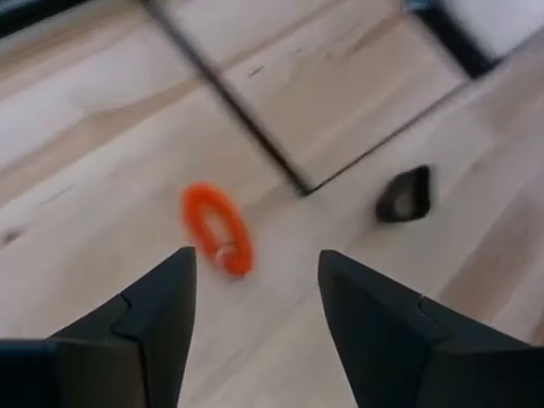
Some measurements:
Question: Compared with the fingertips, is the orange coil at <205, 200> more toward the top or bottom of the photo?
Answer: top

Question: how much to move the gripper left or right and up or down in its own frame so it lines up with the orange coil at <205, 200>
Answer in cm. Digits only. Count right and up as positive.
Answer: -2.3, -2.1

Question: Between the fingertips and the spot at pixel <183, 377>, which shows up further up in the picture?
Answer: the fingertips

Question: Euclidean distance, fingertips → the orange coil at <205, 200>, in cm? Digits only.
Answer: 13.1

